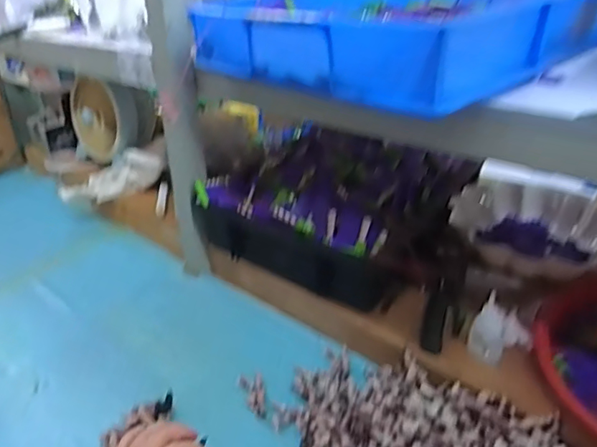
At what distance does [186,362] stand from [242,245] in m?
0.179

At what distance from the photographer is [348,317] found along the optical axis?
27.53 inches

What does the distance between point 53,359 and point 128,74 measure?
18.06 inches

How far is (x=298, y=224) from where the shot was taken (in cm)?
70.4

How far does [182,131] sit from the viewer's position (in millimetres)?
735

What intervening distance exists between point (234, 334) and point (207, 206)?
0.186 m

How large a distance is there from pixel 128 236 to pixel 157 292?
18.4 cm

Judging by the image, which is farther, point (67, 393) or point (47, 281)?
point (47, 281)

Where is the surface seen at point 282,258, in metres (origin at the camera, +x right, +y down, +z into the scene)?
(-0.026, 0.048, 0.744)

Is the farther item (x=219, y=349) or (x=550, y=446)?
(x=219, y=349)

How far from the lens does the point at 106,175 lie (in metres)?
1.028

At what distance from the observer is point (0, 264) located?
912mm

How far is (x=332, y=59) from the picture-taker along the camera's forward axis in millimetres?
480

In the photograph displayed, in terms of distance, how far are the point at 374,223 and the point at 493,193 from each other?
0.268 meters

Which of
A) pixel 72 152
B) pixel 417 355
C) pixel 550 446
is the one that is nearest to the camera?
pixel 550 446

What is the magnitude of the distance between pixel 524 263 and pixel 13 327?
2.421 feet

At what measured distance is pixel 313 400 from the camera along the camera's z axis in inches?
24.78

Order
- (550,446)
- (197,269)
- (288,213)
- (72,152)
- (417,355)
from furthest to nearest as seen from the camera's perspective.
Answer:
(72,152) → (197,269) → (288,213) → (417,355) → (550,446)

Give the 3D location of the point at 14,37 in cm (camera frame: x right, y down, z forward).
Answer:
(-64.3, -42.0, 105.2)

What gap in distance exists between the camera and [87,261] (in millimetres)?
911

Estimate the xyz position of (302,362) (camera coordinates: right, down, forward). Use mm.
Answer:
(0, 175, 694)

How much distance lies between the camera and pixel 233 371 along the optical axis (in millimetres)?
688

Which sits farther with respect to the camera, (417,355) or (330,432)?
(417,355)
